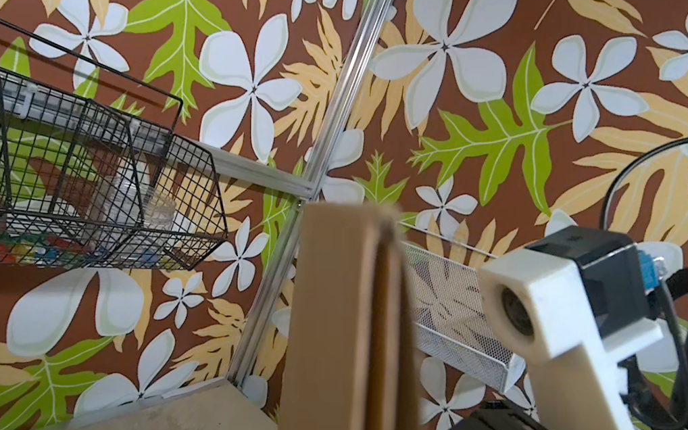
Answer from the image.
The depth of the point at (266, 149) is 73.8 cm.
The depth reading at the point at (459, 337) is 70.7 cm.
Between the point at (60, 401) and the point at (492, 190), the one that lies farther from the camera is the point at (492, 190).
